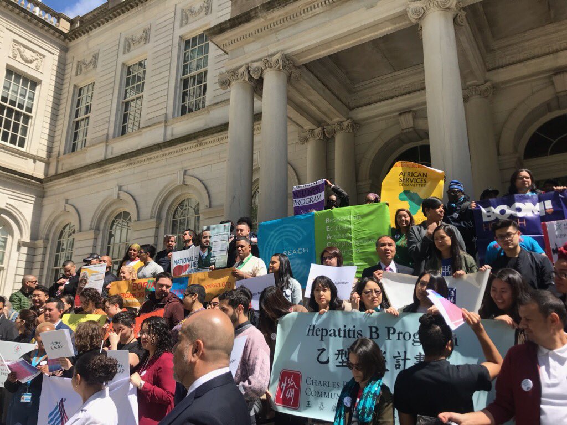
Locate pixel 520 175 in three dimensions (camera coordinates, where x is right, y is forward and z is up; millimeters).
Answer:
(3324, 6164, 525)

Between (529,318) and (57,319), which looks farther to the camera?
(57,319)

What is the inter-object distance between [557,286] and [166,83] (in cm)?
1734

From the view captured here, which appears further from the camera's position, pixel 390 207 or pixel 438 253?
pixel 390 207

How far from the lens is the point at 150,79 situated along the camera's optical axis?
62.1ft

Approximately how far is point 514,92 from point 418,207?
6625mm

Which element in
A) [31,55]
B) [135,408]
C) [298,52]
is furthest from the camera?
[31,55]

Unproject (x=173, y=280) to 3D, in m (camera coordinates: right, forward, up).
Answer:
(-2.04, 8.13, -1.26)

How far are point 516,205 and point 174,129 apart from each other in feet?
46.4

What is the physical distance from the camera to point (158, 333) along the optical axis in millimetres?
4145

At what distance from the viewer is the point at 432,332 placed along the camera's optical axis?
115 inches

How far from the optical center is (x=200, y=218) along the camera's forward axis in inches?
622

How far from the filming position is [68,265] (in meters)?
10.3

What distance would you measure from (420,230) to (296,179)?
29.0 feet

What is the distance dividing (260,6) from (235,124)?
2.99 meters

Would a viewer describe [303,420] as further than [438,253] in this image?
No

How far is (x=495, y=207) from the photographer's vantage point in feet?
19.8

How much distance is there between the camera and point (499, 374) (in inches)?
107

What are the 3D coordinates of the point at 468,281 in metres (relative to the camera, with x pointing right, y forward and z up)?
(1.64, 3.88, -0.61)

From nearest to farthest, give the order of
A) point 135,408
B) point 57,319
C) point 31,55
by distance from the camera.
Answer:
point 135,408, point 57,319, point 31,55

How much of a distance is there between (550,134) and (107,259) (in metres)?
11.9

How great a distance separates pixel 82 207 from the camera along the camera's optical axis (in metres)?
19.6

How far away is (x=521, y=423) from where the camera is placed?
250 cm
